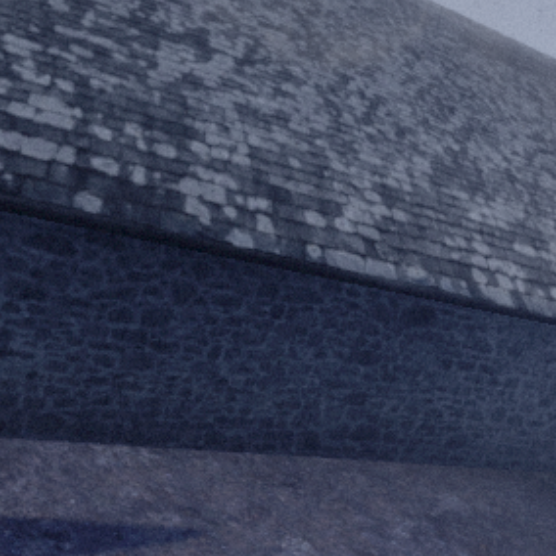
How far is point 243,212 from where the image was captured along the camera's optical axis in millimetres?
8608

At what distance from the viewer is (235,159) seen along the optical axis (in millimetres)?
9014

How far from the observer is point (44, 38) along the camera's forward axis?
8.29m

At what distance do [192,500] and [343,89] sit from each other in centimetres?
735

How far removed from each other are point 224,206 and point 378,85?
5408 millimetres

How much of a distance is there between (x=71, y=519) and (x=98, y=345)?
1959 mm

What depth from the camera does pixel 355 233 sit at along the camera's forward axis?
377 inches

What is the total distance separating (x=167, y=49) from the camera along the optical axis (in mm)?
9478

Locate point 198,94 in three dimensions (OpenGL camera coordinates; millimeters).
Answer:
(-1222, 2845, -9266)

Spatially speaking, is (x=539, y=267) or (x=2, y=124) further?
(x=539, y=267)

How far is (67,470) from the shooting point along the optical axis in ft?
25.5

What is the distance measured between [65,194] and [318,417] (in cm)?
504

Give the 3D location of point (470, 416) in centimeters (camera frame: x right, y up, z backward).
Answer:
(325, -220, -1123)

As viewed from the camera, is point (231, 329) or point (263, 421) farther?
point (263, 421)

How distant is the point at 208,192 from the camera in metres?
8.45

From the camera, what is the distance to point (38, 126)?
24.7 ft

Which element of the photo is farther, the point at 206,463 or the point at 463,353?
the point at 463,353

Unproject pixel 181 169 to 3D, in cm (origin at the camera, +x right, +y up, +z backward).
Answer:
(-132, 152, -839)

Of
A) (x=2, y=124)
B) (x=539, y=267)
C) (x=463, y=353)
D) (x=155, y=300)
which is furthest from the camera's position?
(x=539, y=267)

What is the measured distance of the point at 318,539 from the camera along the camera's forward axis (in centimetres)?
813

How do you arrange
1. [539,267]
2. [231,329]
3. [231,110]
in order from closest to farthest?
[231,329] < [231,110] < [539,267]

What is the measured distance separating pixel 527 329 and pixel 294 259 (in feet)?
16.2

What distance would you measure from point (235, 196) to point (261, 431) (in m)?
3.41
